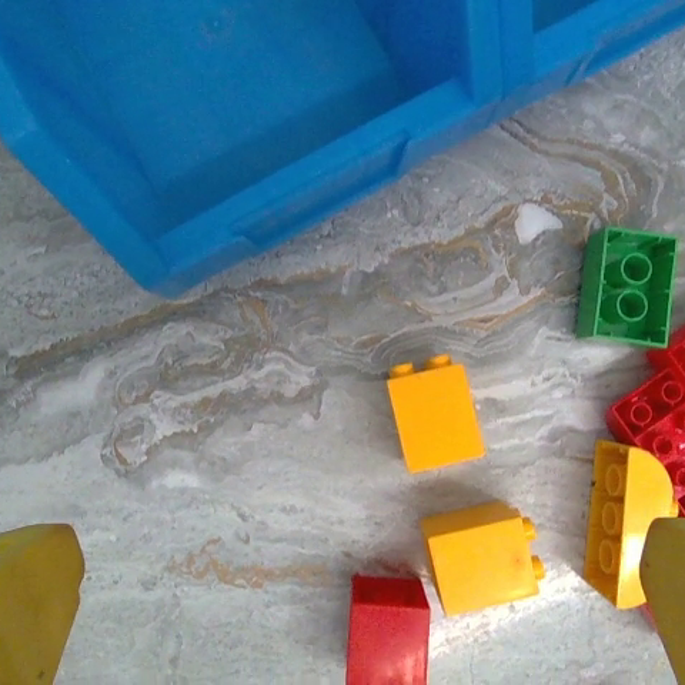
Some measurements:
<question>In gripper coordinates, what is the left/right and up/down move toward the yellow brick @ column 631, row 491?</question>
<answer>Right by 109mm and down by 77mm</answer>
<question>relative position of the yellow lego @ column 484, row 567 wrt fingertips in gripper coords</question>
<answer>Right by 50mm, down by 102mm and forward by 92mm</answer>
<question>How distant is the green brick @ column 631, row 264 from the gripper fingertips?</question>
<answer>203mm</answer>
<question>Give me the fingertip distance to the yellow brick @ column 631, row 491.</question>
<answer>170mm</answer>
